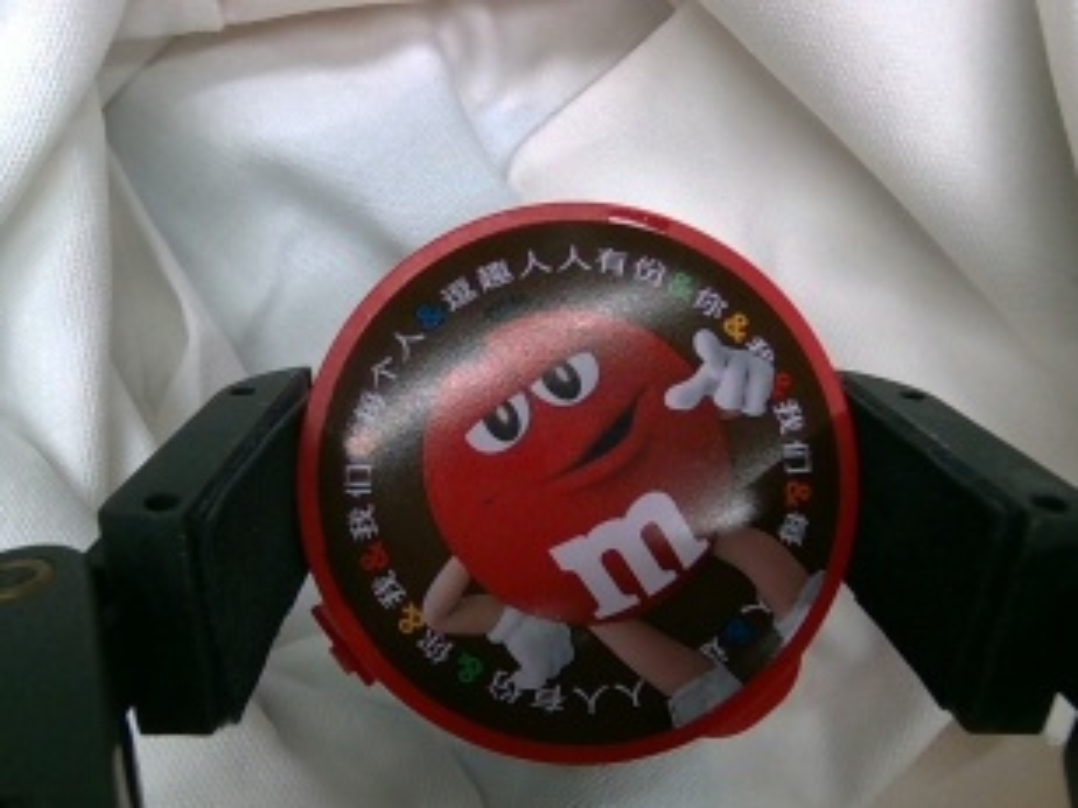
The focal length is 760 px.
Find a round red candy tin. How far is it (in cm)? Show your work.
Position in the image: (575, 480)
Opposite edges: (577, 204), (577, 760)
Apparent size = 760 - 204 = 556 px
Physical size ≈ 5.5 cm
Distance = focal length · physical size / apparent size = 760 · 5.5 / 556 = 7.5 cm
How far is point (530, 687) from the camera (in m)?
0.07
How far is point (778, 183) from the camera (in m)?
0.16
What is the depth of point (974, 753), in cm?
14.7
